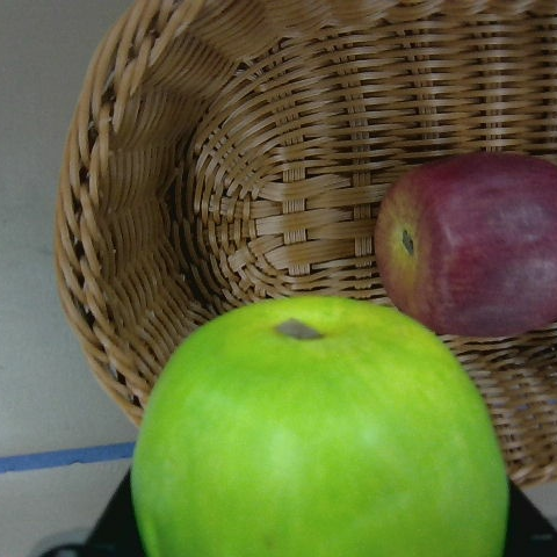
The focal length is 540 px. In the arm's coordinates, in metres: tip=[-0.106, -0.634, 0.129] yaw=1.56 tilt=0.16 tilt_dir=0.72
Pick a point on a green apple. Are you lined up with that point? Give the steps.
Green apple: pixel (315, 426)
Going straight down, the gripper lands at: (264, 337)
Error right in the picture: about -0.003 m
Error up in the picture: about 0.030 m, ignoring height (the point only appears below the landing spot because of the viewpoint)
Picture right, in the arm's axes = (cos(yaw), sin(yaw)) = (cos(1.56), sin(1.56)) = (0.011, 1.000)
Picture up, in the arm's axes = (-sin(yaw), cos(yaw)) = (-1.000, 0.011)
Move = error right * picture right + error up * picture up = -0.003 * (0.011, 1.000) + 0.030 * (-1.000, 0.011) = (-0.030, -0.003) m
Target = tip + move = (-0.106, -0.634) + (-0.030, -0.003) = (-0.136, -0.637) m
Length of the move = sqrt((-0.030)^2 + (-0.003)^2) = 0.030 m
Lined up (within 0.02 m)? 0.030 >= 0.02, so no
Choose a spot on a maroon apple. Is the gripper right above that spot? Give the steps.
Maroon apple: pixel (485, 234)
Going straight down, the gripper lands at: (264, 337)
Error right in the picture: about 0.073 m
Error up in the picture: about 0.062 m
Picture right, in the arm's axes = (cos(yaw), sin(yaw)) = (cos(1.56), sin(1.56)) = (0.011, 1.000)
Picture up, in the arm's axes = (-sin(yaw), cos(yaw)) = (-1.000, 0.011)
Move = error right * picture right + error up * picture up = 0.073 * (0.011, 1.000) + 0.062 * (-1.000, 0.011) = (-0.061, 0.074) m
Target = tip + move = (-0.106, -0.634) + (-0.061, 0.074) = (-0.167, -0.560) m
Length of the move = sqrt((-0.061)^2 + 0.074^2) = 0.096 m
Lined up (within 0.02 m)? 0.096 >= 0.02, so no
